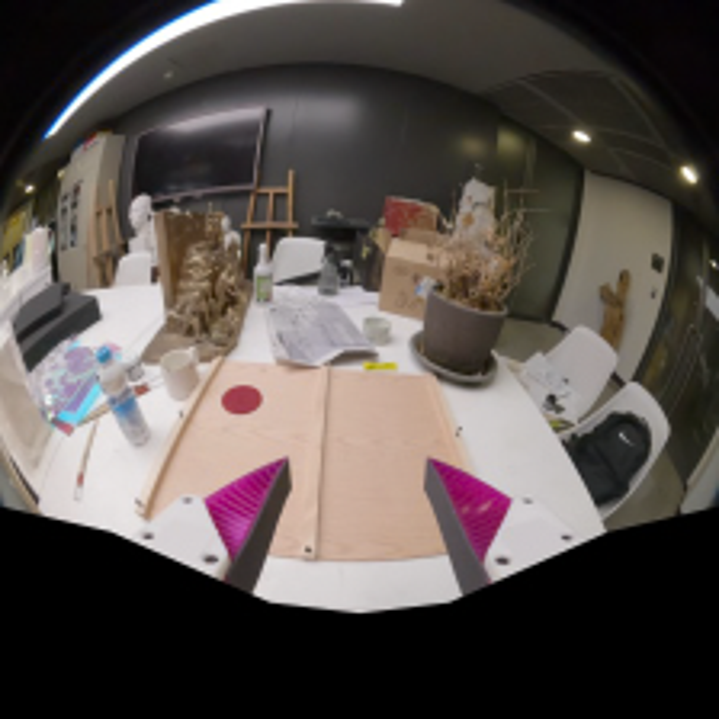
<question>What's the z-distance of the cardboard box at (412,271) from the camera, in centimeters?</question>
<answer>Approximately 95.1 centimeters</answer>
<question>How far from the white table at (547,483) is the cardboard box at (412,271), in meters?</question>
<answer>Approximately 0.790 meters</answer>
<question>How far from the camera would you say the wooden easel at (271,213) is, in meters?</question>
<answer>Approximately 2.240 meters</answer>
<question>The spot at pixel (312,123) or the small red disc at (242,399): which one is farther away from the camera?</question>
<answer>The spot at pixel (312,123)</answer>
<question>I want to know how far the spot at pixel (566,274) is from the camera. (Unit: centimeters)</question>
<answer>Approximately 316.6 centimeters</answer>
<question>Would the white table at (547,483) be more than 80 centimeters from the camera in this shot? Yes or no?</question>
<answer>No</answer>
